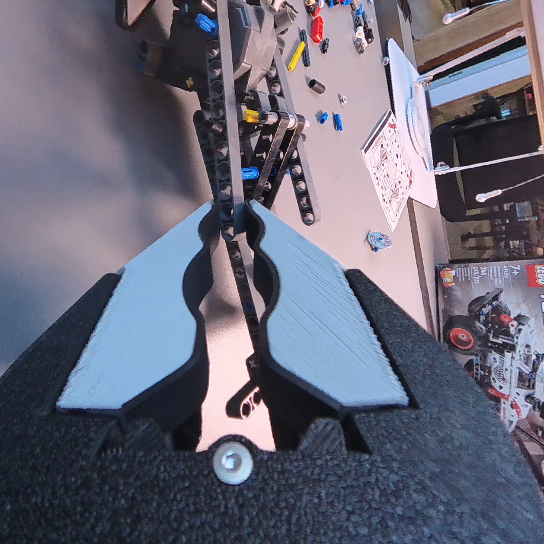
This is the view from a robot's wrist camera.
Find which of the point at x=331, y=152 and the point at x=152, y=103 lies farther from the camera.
the point at x=331, y=152
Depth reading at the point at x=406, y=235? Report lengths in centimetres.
45.9 centimetres
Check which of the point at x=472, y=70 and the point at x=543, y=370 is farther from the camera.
the point at x=472, y=70
